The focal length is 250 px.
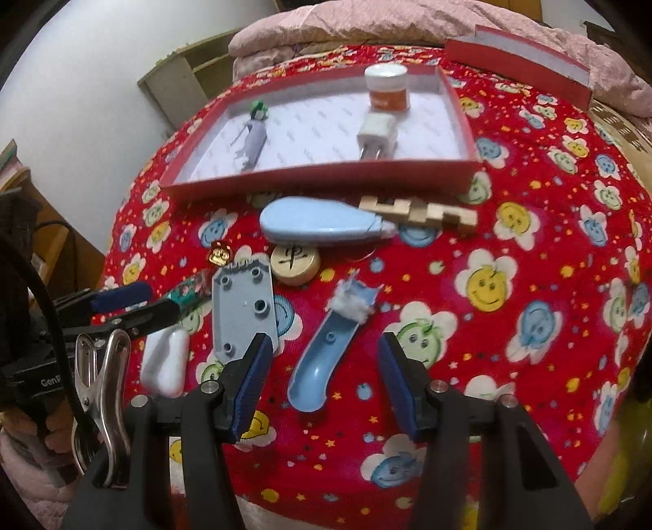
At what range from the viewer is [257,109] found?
23.4 cm

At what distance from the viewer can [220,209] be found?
0.208 m

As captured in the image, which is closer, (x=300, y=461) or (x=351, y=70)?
(x=300, y=461)

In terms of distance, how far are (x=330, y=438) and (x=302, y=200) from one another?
0.146 meters

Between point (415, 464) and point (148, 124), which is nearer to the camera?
point (415, 464)

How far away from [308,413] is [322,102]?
11.68 inches

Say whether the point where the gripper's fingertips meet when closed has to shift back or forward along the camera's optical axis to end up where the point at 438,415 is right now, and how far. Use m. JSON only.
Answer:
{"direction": "back", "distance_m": 0.066}

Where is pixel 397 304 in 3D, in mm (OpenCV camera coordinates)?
(40, 17, 136)

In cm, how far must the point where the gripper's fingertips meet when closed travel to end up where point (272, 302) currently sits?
4.5

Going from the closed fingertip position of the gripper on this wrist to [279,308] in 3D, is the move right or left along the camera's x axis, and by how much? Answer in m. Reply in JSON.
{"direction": "left", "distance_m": 0.030}

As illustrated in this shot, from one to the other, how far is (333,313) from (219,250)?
9.8 centimetres

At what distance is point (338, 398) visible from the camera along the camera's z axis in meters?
0.124

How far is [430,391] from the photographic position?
72mm

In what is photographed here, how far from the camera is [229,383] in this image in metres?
0.080

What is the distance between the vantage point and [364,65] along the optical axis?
207 millimetres

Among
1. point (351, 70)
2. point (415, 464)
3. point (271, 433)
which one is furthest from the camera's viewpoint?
point (351, 70)

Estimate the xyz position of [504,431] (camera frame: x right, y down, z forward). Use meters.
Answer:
(0.054, 0.047, 0.050)

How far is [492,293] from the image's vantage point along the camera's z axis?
12.1 cm

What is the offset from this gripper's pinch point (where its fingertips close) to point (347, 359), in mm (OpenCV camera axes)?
(11, 10, 2)

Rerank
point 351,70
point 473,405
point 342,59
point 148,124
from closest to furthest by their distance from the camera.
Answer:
point 473,405
point 351,70
point 342,59
point 148,124

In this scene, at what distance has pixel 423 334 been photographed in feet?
0.411

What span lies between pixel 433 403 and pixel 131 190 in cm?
46.2

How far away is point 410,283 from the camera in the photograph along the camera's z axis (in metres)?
0.139

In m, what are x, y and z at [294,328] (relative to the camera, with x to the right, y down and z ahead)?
(-0.019, 0.032, 0.147)

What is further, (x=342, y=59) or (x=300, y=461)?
(x=342, y=59)

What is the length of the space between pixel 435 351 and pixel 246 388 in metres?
0.096

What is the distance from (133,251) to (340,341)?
0.260 metres
